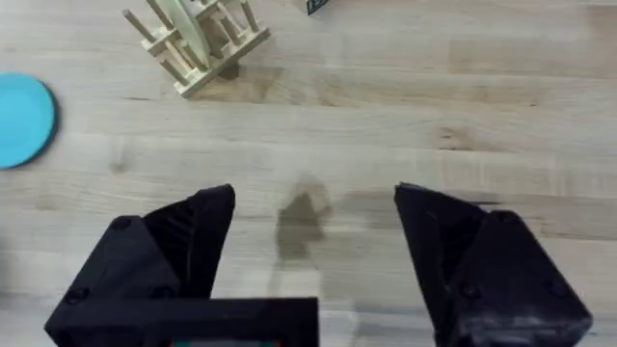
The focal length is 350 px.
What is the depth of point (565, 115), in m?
0.399
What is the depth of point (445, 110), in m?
0.404
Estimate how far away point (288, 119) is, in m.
0.409
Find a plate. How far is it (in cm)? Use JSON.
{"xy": [19, 121], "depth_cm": 41.4}
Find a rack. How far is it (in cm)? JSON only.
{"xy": [193, 35], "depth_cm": 33.3}
